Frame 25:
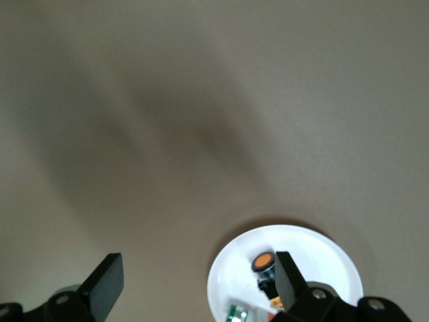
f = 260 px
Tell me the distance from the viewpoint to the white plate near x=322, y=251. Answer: 30.8 centimeters
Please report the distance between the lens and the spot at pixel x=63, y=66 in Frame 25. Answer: 32.7 centimeters
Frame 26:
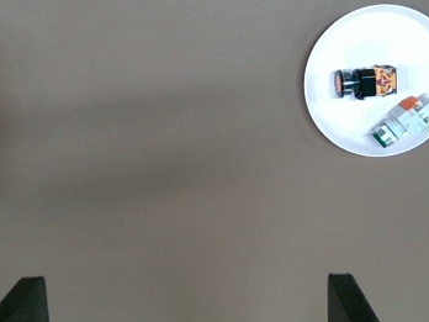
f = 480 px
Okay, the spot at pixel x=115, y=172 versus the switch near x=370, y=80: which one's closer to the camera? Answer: the switch near x=370, y=80
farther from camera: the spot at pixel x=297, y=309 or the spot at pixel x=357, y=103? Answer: the spot at pixel x=297, y=309
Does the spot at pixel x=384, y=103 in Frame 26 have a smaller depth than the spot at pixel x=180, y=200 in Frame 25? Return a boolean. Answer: false
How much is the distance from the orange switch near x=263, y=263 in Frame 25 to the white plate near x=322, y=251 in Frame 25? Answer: 7.2 centimeters
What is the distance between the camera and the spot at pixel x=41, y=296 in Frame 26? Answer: 15.1 centimeters
